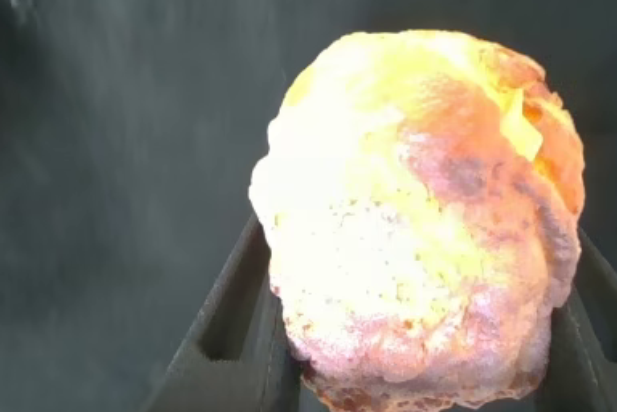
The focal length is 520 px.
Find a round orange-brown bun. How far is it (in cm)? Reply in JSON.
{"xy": [415, 224], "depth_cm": 7.6}
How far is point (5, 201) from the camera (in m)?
0.166
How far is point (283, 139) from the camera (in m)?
0.088
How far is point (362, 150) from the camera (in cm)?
7.7
